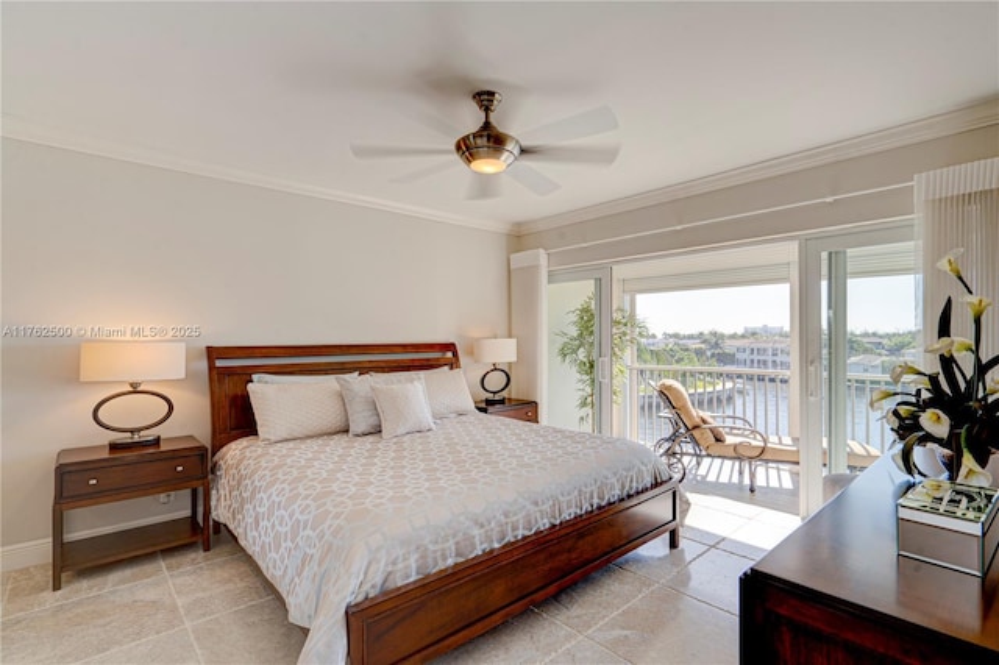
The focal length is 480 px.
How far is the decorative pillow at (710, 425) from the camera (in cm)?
434.0
